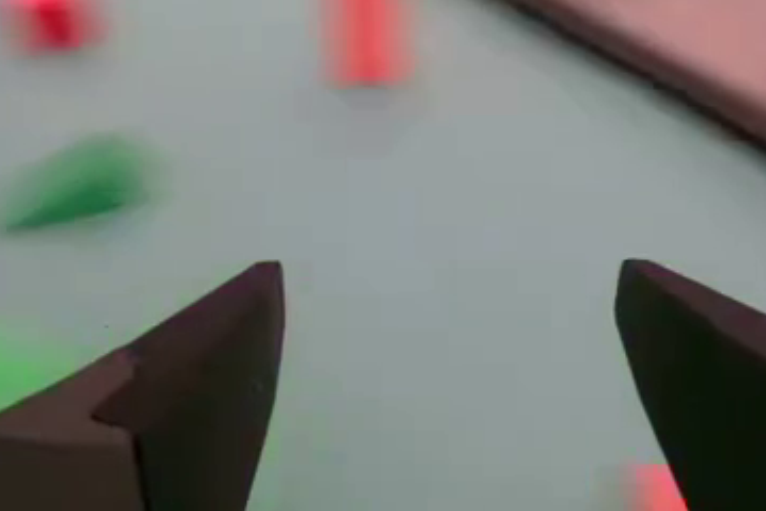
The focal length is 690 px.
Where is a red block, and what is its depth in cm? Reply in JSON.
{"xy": [52, 7], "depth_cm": 37.5}
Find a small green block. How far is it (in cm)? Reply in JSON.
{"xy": [86, 184], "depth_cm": 28.8}
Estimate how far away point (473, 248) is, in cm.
27.5
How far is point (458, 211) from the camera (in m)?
0.290
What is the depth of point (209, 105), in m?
0.345
